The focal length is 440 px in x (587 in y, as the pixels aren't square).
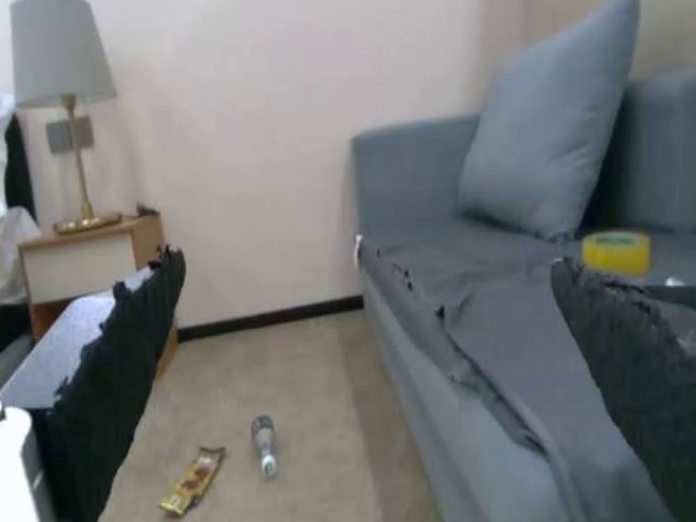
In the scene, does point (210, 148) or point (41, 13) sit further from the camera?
point (210, 148)

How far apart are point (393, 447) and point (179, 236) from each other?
120.6cm

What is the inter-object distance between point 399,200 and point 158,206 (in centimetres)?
100.5

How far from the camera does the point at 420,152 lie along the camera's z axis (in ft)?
5.698

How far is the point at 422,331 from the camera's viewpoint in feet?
2.633

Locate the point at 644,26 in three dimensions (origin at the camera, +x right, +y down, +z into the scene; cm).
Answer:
(83.9, -49.8, 127.5)

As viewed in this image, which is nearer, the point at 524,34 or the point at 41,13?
the point at 41,13

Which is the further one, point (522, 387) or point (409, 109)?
point (409, 109)

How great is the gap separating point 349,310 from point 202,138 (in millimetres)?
842

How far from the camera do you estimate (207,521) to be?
930 millimetres

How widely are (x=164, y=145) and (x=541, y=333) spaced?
159.7 centimetres

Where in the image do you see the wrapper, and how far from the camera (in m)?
[193, 480], 1.037 m

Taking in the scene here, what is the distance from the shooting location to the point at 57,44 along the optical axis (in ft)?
4.598

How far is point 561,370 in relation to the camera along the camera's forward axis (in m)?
0.574

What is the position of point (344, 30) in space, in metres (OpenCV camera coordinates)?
(-0.015, -0.711, 1.805)

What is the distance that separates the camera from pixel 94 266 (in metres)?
1.488

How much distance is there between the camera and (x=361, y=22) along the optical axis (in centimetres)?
180.8

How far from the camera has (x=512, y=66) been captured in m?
1.487
